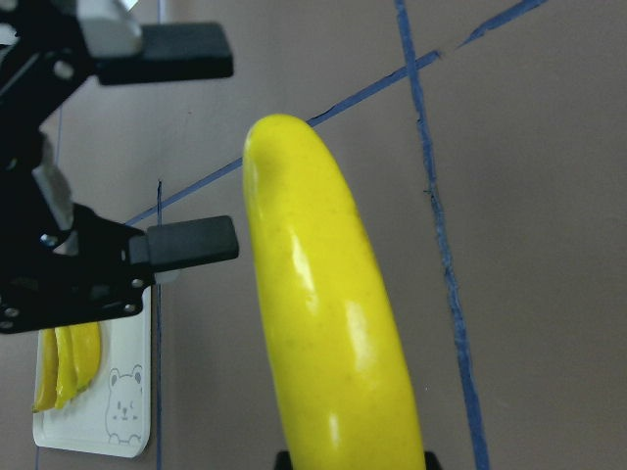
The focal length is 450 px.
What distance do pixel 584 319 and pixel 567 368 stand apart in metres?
0.031

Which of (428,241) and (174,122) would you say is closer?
(428,241)

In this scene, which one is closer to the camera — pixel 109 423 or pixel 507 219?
pixel 507 219

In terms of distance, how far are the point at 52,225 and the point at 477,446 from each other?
0.283m

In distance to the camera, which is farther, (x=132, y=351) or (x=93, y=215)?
(x=132, y=351)

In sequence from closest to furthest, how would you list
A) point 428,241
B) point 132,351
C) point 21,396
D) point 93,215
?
point 93,215 → point 428,241 → point 132,351 → point 21,396

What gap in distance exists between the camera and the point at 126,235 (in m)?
0.242

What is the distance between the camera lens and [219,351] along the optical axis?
1.618ft

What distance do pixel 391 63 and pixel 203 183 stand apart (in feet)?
0.916

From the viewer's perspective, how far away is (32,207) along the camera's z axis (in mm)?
180

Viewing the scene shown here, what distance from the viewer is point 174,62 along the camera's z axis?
0.153 m

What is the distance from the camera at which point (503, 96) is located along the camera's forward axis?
32.4cm

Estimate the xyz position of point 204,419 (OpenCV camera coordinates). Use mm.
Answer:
(-120, 203, 493)

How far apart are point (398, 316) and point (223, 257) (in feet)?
0.530

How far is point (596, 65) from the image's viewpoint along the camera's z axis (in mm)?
287

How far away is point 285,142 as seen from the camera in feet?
0.499

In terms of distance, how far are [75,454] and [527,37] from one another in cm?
78.7

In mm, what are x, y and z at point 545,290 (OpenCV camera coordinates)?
(146, 36, 288)

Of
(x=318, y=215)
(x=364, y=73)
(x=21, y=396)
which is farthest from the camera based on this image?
(x=21, y=396)

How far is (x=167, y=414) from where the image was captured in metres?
0.541

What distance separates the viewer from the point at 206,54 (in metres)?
0.158

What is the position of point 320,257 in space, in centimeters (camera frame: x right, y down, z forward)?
(0.2, 0.7, 12.9)

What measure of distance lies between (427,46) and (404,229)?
153mm
